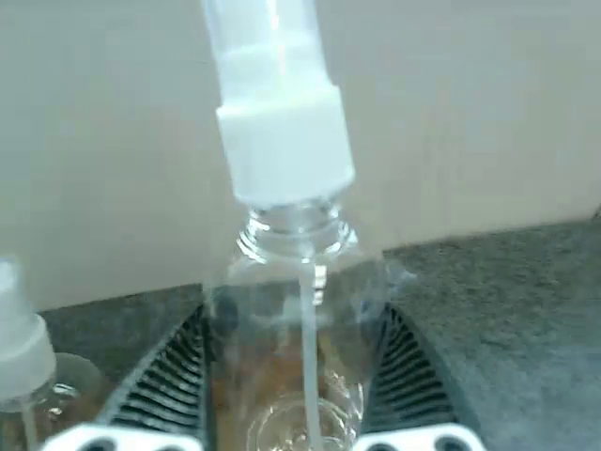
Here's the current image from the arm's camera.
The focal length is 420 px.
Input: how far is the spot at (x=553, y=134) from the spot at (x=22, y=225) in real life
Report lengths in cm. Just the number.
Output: 36.8
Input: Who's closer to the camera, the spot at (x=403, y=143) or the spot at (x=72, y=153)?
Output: spot at (x=72, y=153)
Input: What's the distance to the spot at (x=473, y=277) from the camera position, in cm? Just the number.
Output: 33.2
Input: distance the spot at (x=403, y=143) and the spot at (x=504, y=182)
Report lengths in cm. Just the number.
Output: 10.1
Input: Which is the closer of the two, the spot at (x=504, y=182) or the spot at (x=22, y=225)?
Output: spot at (x=22, y=225)
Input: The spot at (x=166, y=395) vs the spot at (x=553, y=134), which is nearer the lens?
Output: spot at (x=166, y=395)
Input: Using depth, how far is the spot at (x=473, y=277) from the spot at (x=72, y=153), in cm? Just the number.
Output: 29.0
